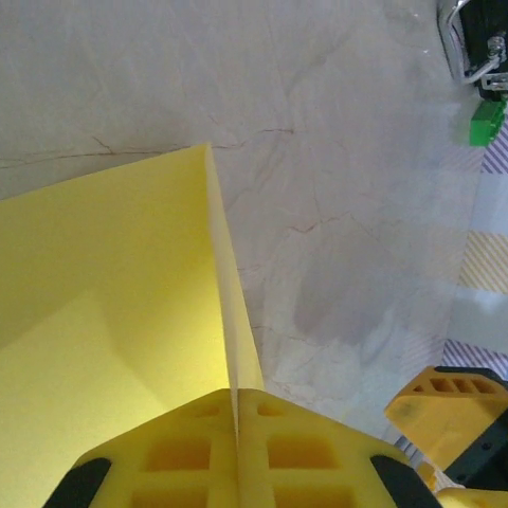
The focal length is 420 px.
| tool-frame planar TCP move to the yellow sheet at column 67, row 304 (cm; count right and up as positive) | -5, +1 |
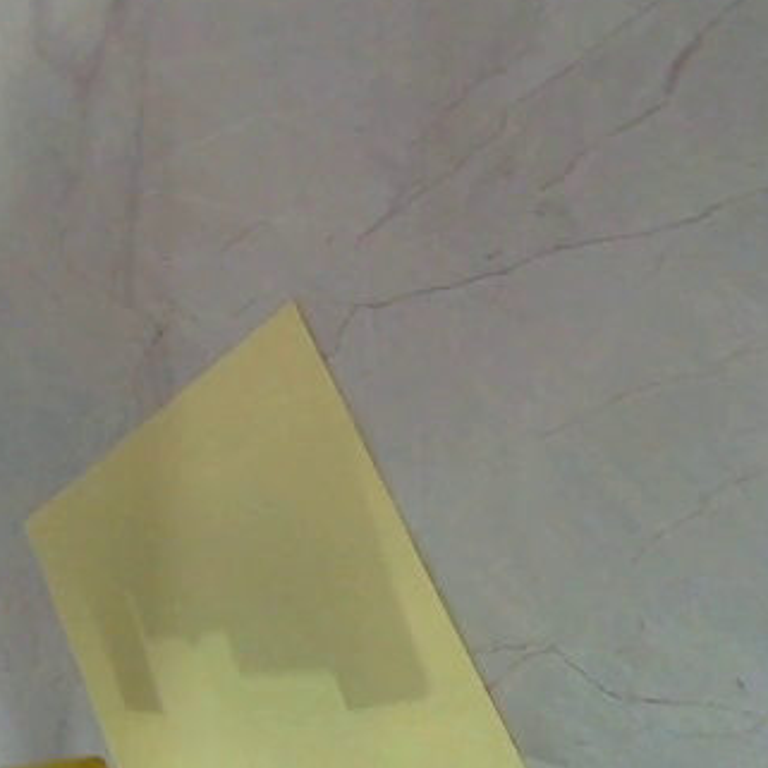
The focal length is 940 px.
| tool-frame planar TCP move to the yellow paper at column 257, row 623 (cm; count right and up as positive) | -2, -14 |
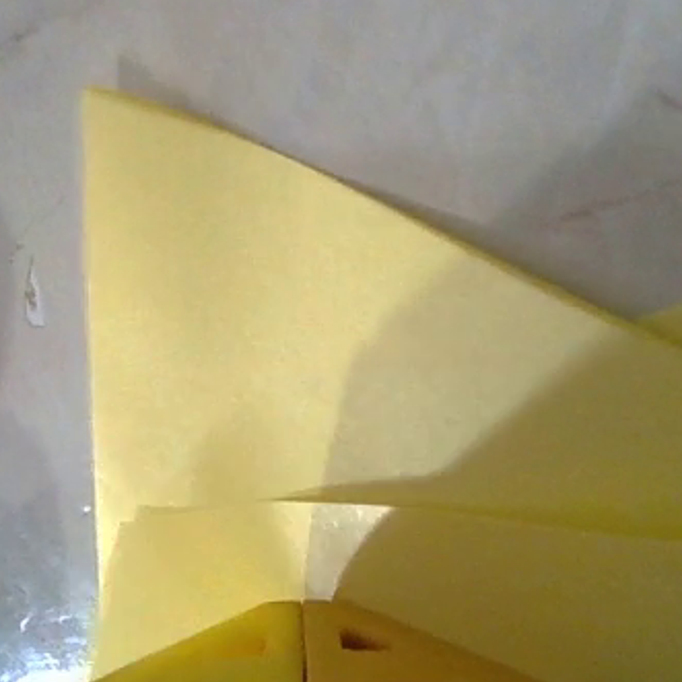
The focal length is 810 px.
| tool-frame planar TCP move to the yellow paper at column 293, row 341 (cm; use signs: + is right and up) | +0, +4 |
